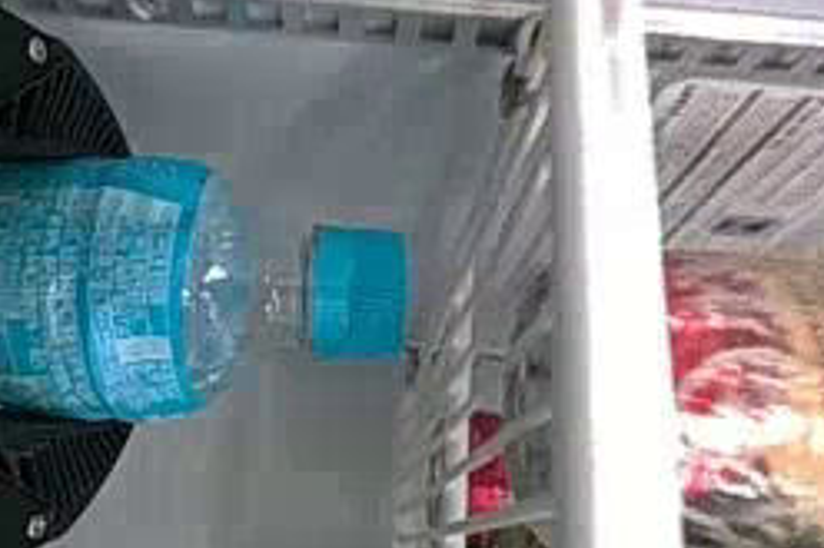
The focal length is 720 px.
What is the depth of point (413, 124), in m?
0.218
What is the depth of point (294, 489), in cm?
43.4
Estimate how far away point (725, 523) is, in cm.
12.7
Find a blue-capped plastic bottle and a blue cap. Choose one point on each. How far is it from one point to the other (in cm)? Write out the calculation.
Blue-capped plastic bottle: pixel (51, 290), depth ~ 14.6 cm
Blue cap: pixel (360, 287), depth ~ 16.8 cm
Gap across the image ~ 6.3 cm
Depth gap = 16.8 - 14.6 = 2.2 cm
Distance = sqrt(gap across the image**2 + depth gap**2) = sqrt(6.3**2 + 2.2**2) = 6.7 cm
